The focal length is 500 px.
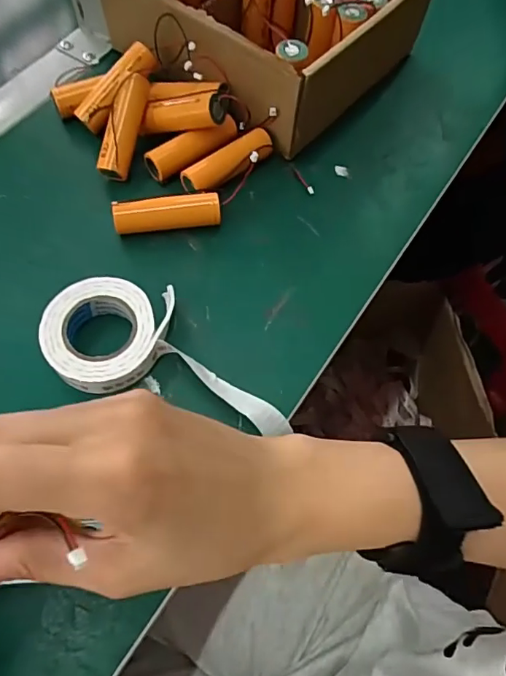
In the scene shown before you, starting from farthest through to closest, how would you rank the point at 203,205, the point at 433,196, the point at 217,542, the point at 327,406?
the point at 327,406 → the point at 433,196 → the point at 203,205 → the point at 217,542

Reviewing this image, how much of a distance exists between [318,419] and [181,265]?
2.004 ft

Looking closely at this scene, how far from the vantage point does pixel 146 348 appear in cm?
29.5

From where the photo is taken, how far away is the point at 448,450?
0.698 ft

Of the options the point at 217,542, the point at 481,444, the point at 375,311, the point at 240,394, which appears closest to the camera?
the point at 217,542

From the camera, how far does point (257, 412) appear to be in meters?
0.29

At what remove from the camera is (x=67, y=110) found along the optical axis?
0.38 meters

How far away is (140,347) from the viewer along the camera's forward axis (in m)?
0.29

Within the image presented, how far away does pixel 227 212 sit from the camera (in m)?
0.36

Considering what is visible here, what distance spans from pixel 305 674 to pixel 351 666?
3.5 centimetres

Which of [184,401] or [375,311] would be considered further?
[375,311]

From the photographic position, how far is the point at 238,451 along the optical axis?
178mm

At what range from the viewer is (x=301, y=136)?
367 mm

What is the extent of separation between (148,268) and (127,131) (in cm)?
10.3

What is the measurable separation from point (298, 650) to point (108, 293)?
0.31 metres

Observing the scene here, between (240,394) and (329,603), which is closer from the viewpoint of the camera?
(240,394)

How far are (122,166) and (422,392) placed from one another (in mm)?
695

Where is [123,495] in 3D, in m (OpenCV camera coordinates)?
(-0.036, 0.043, 0.140)

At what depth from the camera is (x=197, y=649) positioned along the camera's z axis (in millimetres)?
407

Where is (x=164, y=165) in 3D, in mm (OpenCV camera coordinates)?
(-63, -123, 360)

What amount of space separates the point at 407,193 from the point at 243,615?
352 millimetres

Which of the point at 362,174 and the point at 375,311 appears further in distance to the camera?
the point at 375,311

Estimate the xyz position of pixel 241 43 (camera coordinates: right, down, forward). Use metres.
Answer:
(-0.008, -0.196, 0.336)
